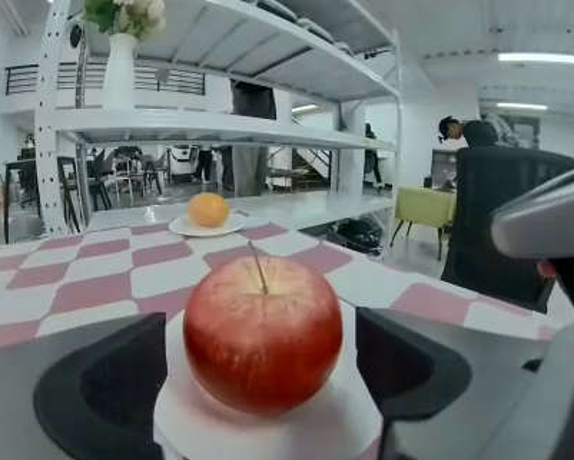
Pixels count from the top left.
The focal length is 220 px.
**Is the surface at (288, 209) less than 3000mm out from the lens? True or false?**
true

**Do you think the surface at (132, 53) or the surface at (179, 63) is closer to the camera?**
the surface at (132, 53)

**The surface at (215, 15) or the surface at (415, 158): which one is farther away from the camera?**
the surface at (415, 158)

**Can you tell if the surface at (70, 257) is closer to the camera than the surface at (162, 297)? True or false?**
false

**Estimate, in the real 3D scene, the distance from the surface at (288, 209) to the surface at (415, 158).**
4870mm

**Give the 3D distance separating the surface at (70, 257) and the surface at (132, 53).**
578mm

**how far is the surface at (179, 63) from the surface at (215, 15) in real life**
496mm

